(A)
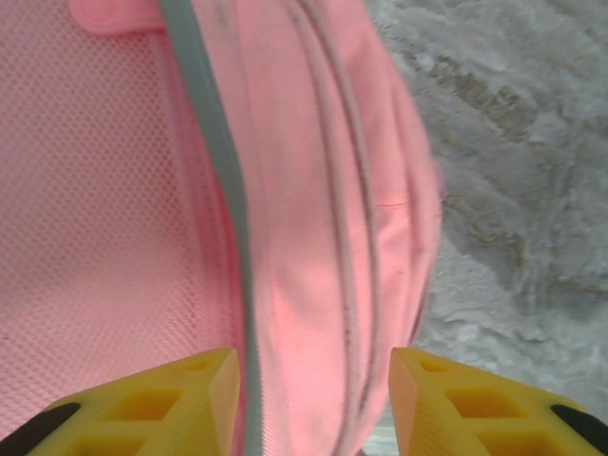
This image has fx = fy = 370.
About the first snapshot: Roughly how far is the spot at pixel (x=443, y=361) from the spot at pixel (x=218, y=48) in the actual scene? 4 inches
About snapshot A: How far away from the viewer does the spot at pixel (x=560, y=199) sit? 14 inches
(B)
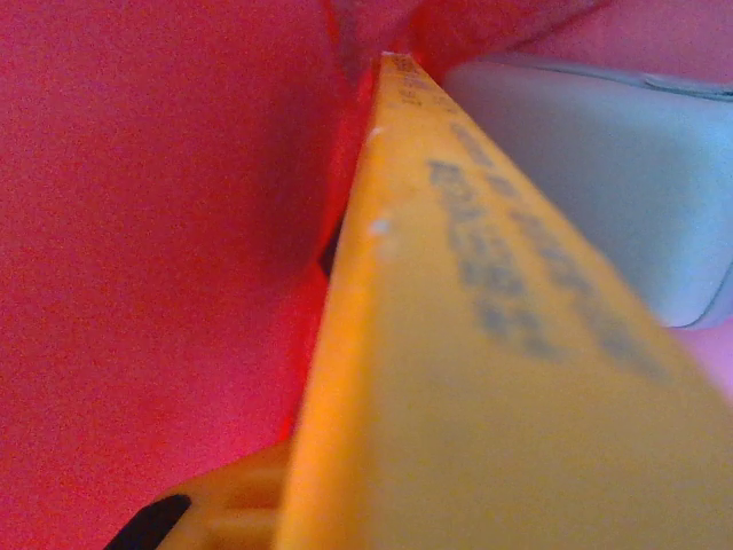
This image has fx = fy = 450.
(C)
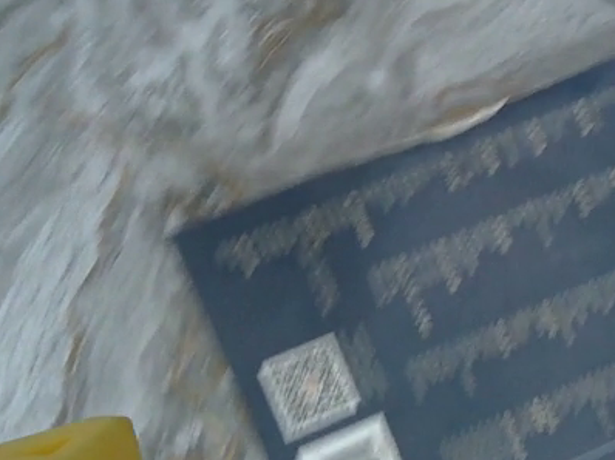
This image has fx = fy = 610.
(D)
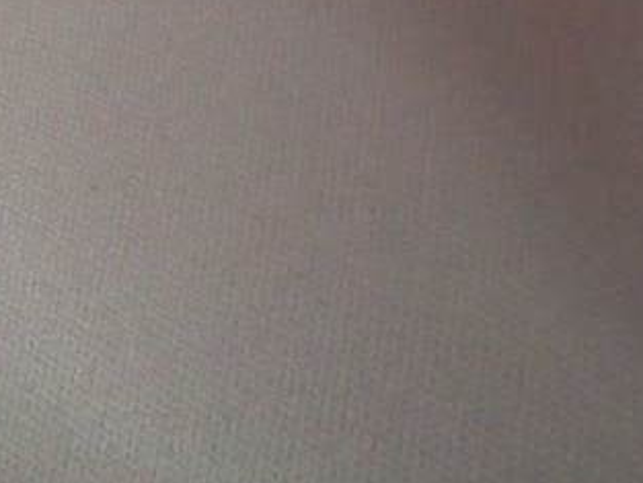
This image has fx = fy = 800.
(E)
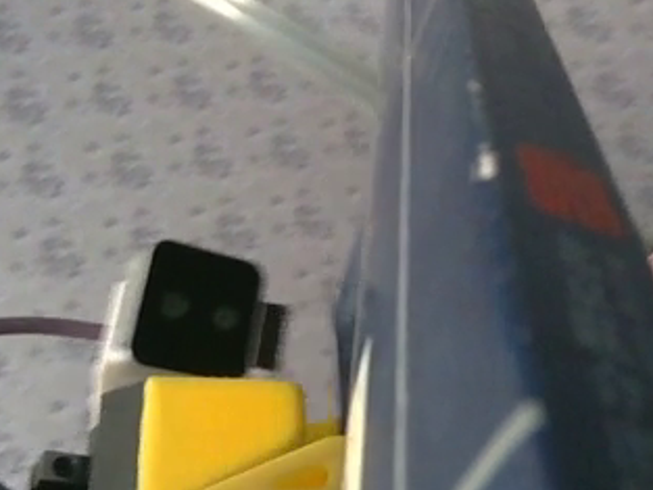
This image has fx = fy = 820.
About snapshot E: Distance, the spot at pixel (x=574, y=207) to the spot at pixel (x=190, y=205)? 33 inches
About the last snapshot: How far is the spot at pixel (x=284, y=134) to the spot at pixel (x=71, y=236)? 10 inches
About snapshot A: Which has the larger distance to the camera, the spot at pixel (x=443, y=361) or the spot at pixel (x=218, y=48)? The spot at pixel (x=218, y=48)
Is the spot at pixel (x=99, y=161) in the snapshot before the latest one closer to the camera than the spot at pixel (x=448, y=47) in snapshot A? Yes
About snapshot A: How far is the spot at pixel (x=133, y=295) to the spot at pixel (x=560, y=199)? 15 inches
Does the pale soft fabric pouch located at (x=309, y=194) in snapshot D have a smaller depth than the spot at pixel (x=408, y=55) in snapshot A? Yes
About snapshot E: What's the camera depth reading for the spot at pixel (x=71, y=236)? 33 inches
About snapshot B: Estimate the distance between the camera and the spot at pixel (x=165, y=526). 2 inches
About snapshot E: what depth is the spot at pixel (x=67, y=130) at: 35 inches
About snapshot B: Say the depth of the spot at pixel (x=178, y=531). 2 inches
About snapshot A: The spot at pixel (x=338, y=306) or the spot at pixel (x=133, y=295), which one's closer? The spot at pixel (x=133, y=295)
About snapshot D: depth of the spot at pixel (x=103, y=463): 2 inches
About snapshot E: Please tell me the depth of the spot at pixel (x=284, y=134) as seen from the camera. 37 inches
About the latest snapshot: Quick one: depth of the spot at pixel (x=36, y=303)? 32 inches
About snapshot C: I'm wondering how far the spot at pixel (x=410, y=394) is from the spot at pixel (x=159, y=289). 4 inches
